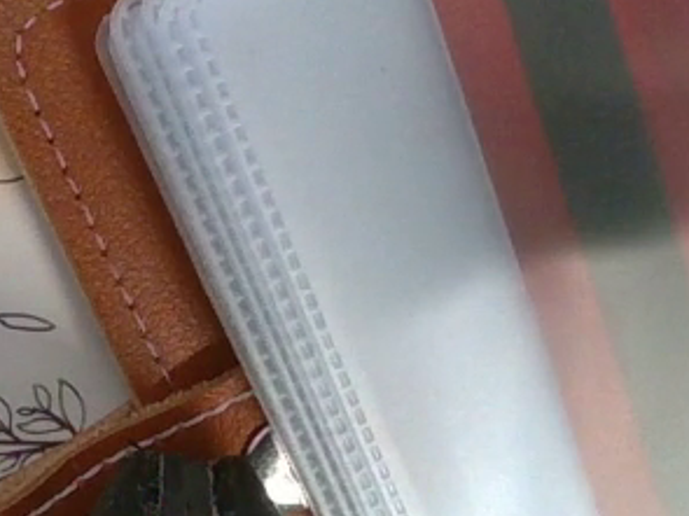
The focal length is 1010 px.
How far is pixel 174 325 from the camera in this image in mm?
96

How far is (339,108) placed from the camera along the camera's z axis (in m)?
0.092

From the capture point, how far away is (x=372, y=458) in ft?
0.326

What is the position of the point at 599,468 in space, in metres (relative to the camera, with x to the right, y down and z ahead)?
(0.026, 0.021, 0.113)

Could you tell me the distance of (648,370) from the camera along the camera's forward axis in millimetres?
113

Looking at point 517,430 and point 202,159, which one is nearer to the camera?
point 202,159

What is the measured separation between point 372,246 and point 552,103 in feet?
0.076

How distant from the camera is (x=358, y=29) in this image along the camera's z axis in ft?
0.301

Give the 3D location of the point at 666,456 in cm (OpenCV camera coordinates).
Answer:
(3.3, 2.0, 11.7)

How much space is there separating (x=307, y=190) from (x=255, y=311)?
0.012 m

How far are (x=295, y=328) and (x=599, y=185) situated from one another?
0.114 feet

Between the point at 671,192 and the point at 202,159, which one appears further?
the point at 671,192

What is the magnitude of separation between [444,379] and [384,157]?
23 mm

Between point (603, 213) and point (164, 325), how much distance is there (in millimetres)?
45

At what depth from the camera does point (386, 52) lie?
0.094m

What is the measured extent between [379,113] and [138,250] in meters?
0.026

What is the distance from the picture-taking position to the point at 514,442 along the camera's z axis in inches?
4.24

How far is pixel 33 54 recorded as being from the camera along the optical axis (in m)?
0.084

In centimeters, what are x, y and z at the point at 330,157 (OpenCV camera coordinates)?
(-0.2, -0.9, 9.3)

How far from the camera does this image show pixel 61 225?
9.1cm
